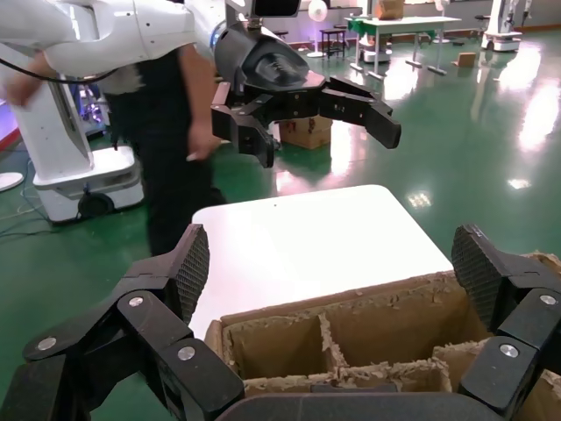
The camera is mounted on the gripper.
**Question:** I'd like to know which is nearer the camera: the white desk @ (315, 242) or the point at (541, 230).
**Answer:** That's the white desk @ (315, 242).

